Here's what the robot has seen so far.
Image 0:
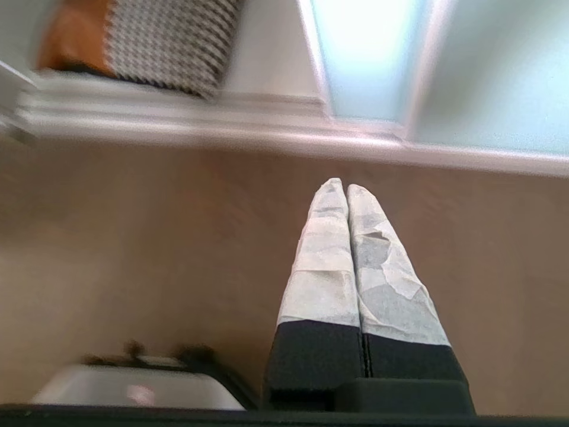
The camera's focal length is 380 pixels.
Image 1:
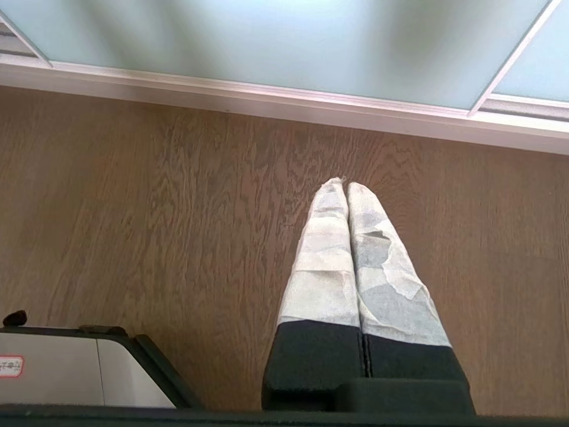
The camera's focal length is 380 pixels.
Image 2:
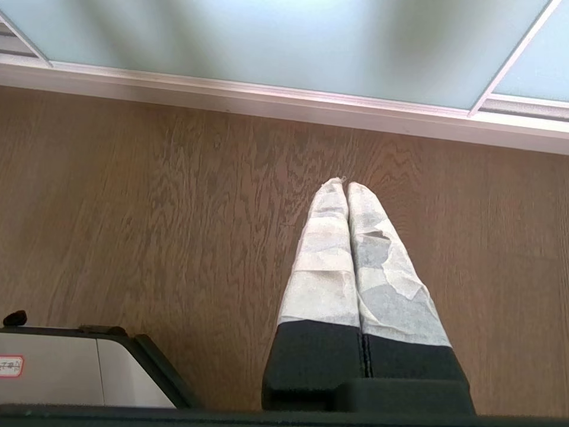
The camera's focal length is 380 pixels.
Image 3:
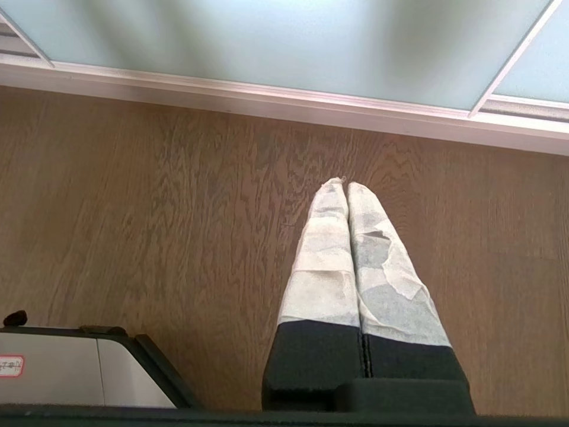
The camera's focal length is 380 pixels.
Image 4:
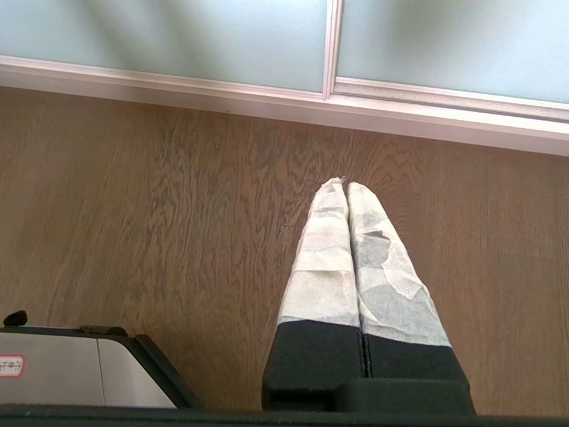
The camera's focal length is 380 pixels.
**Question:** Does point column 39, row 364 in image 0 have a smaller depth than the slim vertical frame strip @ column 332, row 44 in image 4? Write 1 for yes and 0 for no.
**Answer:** 0

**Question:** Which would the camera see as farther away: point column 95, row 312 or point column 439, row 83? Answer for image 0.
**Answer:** point column 95, row 312

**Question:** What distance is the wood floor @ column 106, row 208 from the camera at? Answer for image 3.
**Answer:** 768 mm

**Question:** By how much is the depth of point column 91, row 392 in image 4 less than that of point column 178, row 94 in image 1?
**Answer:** 351 mm

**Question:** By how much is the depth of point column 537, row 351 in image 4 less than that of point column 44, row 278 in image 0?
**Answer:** 307 mm

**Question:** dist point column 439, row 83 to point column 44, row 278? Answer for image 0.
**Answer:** 974 mm

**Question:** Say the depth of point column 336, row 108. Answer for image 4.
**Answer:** 735 mm

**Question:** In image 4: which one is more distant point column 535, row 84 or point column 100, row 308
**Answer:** point column 100, row 308

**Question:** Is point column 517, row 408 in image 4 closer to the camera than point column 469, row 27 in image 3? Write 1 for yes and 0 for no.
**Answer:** 0

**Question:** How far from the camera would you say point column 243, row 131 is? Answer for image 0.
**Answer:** 848 mm

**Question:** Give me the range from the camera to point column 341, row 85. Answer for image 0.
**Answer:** 625 mm

